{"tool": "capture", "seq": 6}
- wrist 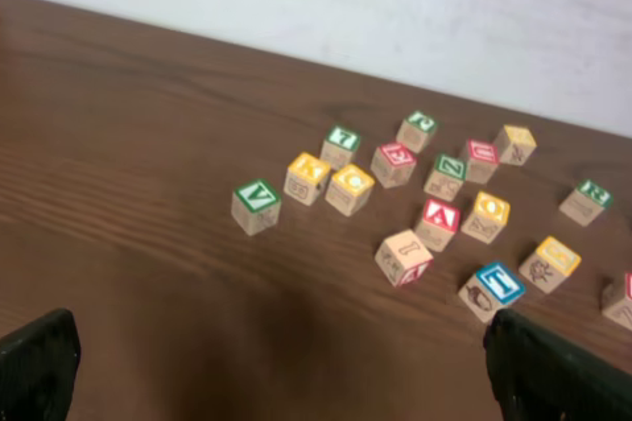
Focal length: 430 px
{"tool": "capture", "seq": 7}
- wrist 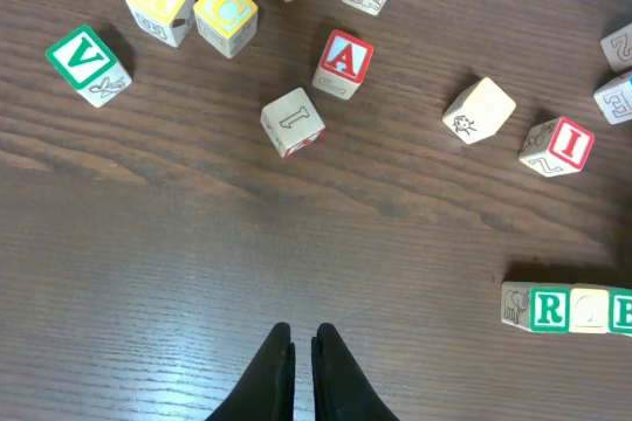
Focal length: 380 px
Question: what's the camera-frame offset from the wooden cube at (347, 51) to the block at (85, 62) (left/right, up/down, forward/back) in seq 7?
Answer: Left: 6.2 inches; down: 0.6 inches; back: 0.9 inches.

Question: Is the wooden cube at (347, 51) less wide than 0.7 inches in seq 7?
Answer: No.

